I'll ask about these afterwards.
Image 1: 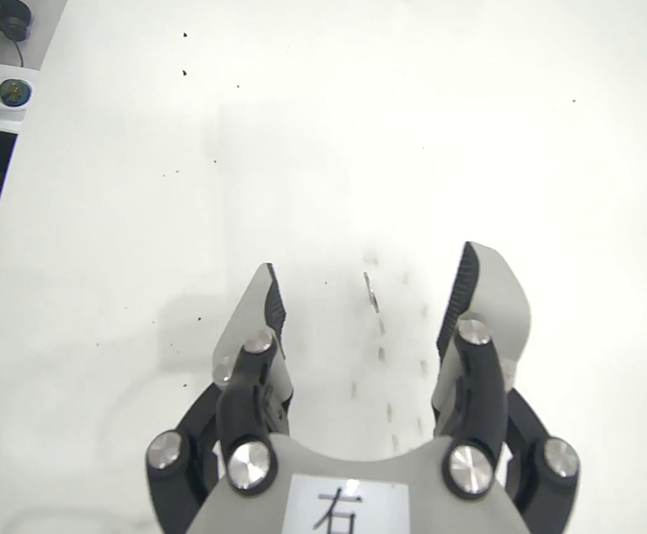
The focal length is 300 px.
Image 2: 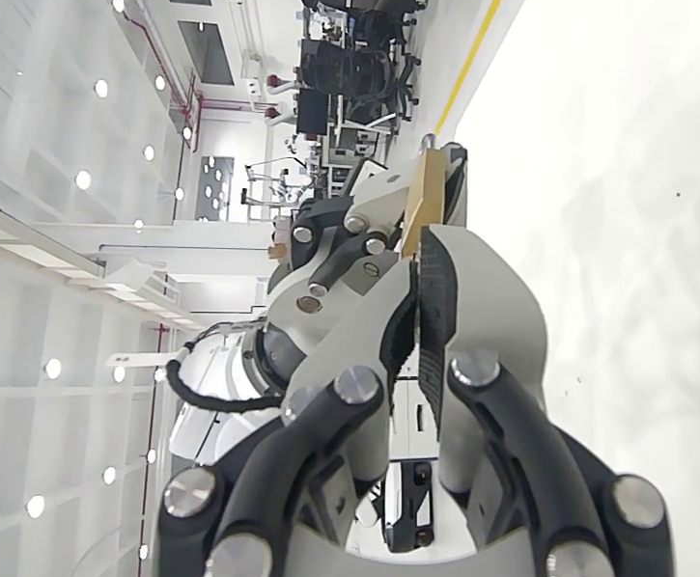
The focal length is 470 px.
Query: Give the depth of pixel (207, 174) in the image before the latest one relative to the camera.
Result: Pixel (207, 174) in the image before the latest one sits about 6.5 in away.
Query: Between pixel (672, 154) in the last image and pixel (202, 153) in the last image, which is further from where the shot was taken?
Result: Pixel (202, 153) in the last image, I'd say.
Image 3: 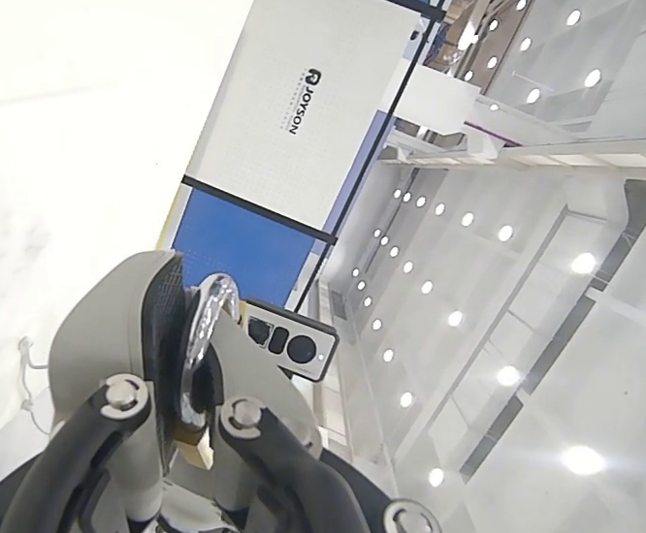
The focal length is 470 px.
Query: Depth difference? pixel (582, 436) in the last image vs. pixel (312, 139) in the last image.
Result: Pixel (582, 436) in the last image is 180.7 in farther back.
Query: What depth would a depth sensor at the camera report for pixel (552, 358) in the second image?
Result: 14.6 in or so.
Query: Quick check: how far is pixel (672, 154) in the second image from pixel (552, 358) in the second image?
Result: 7.6 in
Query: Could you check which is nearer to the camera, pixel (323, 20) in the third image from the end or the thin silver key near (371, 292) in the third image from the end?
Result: The thin silver key near (371, 292) in the third image from the end sits closer.
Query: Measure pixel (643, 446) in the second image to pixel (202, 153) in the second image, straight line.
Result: approx 277.4 in
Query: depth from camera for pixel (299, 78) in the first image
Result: It's about 7.0 in away.
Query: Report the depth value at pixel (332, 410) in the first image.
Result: It's about 6.0 in away.
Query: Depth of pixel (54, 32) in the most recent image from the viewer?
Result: 9.1 in.
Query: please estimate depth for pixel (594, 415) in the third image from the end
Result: Looks like 6.3 in.
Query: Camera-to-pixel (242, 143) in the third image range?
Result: 117.0 in or so.
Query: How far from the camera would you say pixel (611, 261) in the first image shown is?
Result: Maybe 6.9 in.
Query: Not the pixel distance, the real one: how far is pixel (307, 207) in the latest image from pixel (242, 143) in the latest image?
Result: Straight line: 22.8 in.
